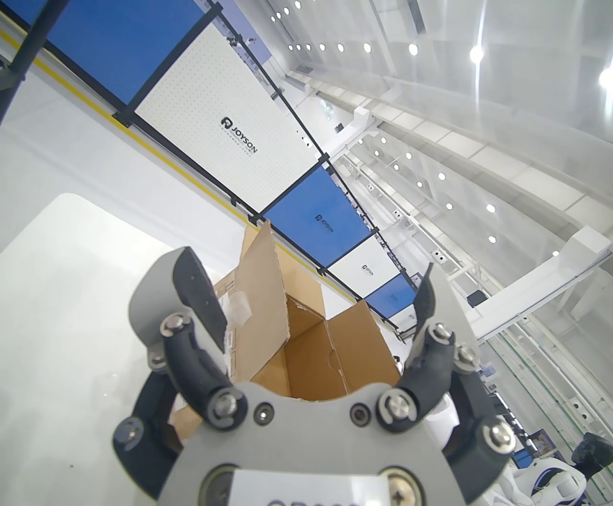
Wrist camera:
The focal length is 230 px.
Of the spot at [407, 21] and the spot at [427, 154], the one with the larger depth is the spot at [427, 154].
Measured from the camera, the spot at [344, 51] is 7.05 m away.
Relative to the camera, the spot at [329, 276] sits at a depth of 4.00 m.
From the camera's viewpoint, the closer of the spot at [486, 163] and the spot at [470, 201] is the spot at [486, 163].
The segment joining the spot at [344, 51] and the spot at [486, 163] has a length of 5.62 m.
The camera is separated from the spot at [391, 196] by 7.39 m.
